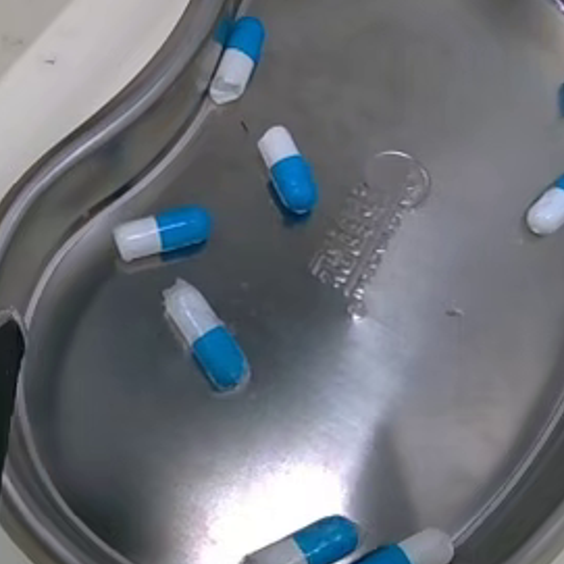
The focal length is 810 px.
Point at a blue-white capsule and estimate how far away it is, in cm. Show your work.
Pixel: (186, 225)
Endpoints: (117, 243), (210, 220)
Span in pixels = √((210 - 117)² + (243 - 220)²) = 96 px
Real span ≈ 1.9 cm
Distance = focal length · real span / span in pixels = 810 · 1.9 / 96 = 16.0 cm
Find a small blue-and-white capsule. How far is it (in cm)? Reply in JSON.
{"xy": [323, 542], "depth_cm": 14.6}
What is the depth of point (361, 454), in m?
0.16
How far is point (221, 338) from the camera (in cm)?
15.5
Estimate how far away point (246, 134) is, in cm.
17.6
